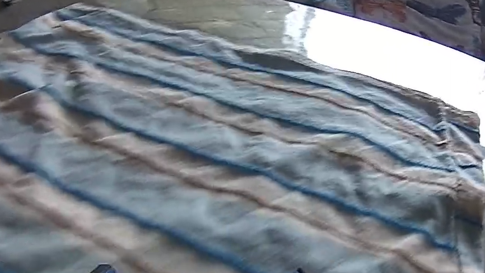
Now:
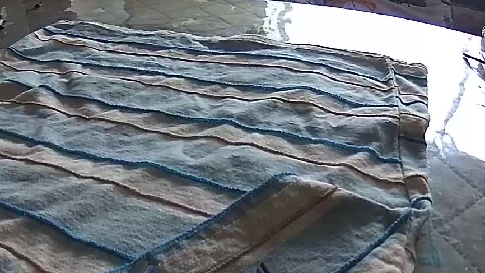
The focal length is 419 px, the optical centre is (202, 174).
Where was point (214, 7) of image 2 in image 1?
[247, 8]
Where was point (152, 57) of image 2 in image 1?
[174, 64]
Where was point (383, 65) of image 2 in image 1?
[435, 110]
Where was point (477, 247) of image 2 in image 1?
out of view
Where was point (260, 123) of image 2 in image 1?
[300, 178]
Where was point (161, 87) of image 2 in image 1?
[183, 108]
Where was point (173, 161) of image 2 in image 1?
[196, 225]
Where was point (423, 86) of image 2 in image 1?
[476, 142]
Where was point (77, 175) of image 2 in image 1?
[74, 231]
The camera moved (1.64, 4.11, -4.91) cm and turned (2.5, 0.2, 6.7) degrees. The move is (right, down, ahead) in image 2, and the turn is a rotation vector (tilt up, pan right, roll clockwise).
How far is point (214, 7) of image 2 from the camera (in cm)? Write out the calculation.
Match in image 1: (247, 8)
Lens distortion: too large to triangulate
Depth: about 54.4 cm
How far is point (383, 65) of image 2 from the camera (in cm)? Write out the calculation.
Match in image 1: (435, 110)
Lens distortion: too large to triangulate
Depth: about 36.3 cm
